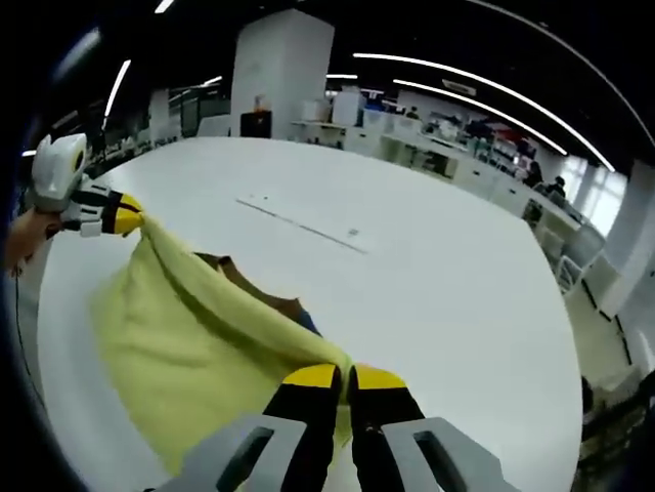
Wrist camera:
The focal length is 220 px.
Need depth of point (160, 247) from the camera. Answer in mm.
184

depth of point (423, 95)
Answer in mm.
3684

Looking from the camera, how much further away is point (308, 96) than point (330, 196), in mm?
1982

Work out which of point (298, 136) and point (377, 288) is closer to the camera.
point (377, 288)

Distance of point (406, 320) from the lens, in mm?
222

